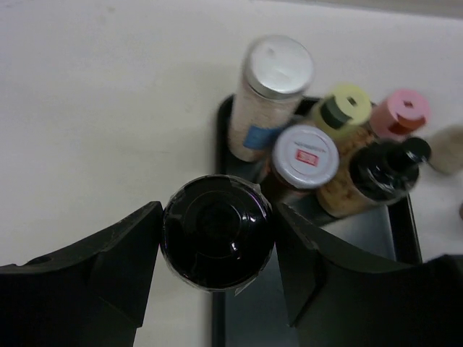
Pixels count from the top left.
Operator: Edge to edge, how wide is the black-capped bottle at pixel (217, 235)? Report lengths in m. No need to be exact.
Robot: 0.05 m
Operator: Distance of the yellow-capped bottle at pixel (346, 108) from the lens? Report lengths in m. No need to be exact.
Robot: 0.27 m
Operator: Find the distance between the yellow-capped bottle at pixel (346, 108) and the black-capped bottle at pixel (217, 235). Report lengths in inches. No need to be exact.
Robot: 8 in
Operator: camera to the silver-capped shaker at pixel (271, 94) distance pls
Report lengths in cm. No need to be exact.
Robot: 23 cm
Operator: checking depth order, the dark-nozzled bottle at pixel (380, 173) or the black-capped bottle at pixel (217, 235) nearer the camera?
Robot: the black-capped bottle
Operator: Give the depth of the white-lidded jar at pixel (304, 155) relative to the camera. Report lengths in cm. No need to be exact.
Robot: 27 cm
